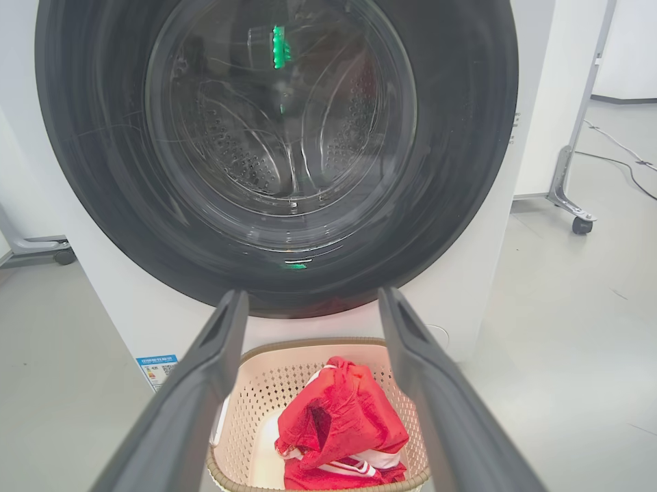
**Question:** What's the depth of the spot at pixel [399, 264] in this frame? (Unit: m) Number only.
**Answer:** 0.441

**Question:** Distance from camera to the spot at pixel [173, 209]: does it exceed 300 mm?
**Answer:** Yes.

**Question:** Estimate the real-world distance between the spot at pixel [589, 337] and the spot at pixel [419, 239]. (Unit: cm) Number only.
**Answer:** 70.2

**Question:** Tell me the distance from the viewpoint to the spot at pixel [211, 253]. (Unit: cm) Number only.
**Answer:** 43.7

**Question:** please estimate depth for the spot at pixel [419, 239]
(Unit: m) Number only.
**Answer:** 0.430

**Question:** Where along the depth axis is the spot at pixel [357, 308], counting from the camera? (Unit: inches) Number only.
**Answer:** 20.7

